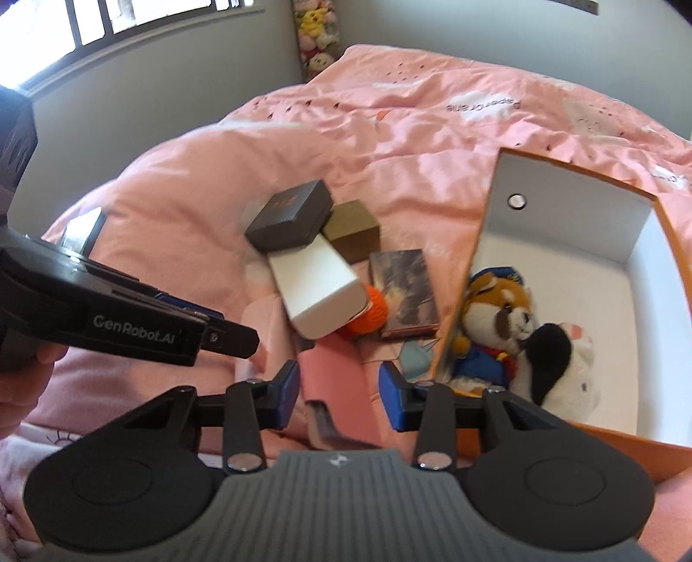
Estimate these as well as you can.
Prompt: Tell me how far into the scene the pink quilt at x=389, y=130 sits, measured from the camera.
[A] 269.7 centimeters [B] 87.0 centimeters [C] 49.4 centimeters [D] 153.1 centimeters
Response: [C]

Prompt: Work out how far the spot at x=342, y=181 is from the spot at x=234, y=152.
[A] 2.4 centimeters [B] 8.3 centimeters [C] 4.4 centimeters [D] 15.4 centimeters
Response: [D]

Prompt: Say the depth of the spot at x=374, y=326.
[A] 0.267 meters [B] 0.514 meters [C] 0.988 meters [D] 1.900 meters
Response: [A]

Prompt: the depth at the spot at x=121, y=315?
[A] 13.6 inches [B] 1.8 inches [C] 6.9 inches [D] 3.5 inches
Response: [D]

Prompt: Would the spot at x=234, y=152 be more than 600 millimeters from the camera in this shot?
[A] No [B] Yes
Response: [A]

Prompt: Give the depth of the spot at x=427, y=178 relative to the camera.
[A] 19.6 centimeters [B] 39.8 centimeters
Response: [B]

